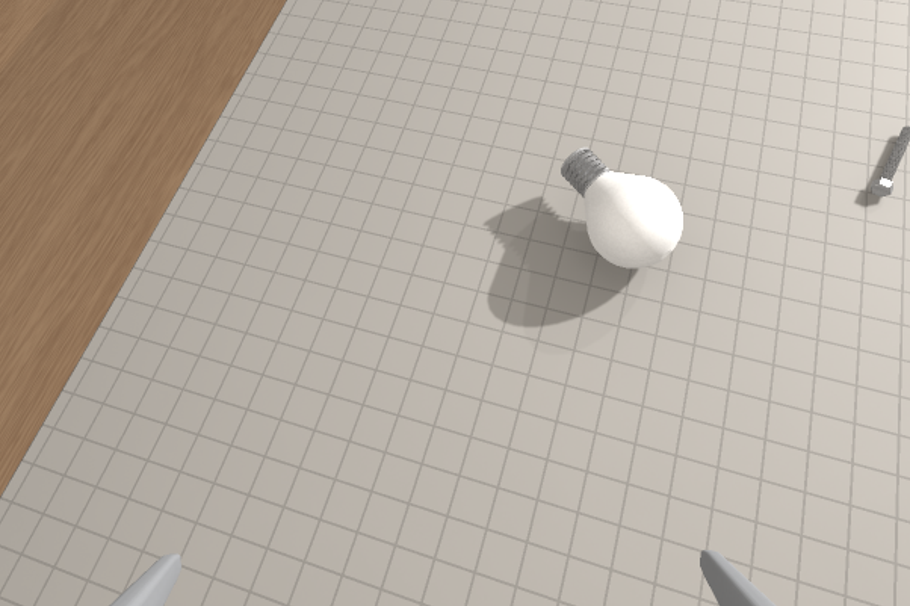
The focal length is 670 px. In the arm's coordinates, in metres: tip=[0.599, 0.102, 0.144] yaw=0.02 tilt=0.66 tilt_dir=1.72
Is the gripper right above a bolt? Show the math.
Bolt: at (892, 163)
Spot straight below the gripper: (472, 579)
Gap right in the image ≈ 0.158 m
Gap up in the image ≈ 0.137 m
Image right, in the arm's axes = (cos(yaw), sin(yaw)) = (cos(0.02), sin(0.02)) = (1.000, 0.020)
Image up, in the arm's axes = (-sin(yaw), cos(yaw)) = (-0.020, 1.000)
Move = gap right × image right + gap up × image up = 0.158 × (1.000, 0.020) + 0.137 × (-0.020, 1.000) = (0.155, 0.140) m
Target = tip + move = (0.599, 0.102) + (0.155, 0.140) = (0.754, 0.242) m
Length of the move = √(0.155² + 0.140²) = 0.209 m
Lined up (within 0.02 m)? 0.209 ≥ 0.02, so no
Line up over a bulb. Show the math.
Bulb: at (625, 212)
Spot straight below the gripper: (472, 579)
Gap right in the image ≈ 0.053 m
Gap up in the image ≈ 0.106 m
Image right, in the arm's axes = (cos(yaw), sin(yaw)) = (cos(0.02), sin(0.02)) = (1.000, 0.020)
Image up, in the arm's axes = (-sin(yaw), cos(yaw)) = (-0.020, 1.000)
Move = gap right × image right + gap up × image up = 0.053 × (1.000, 0.020) + 0.106 × (-0.020, 1.000) = (0.051, 0.107) m
Target = tip + move = (0.599, 0.102) + (0.051, 0.107) = (0.650, 0.209) m
Length of the move = √(0.051² + 0.107²) = 0.119 m
Lined up already (within 0.02 m)? 0.119 ≥ 0.02, so no
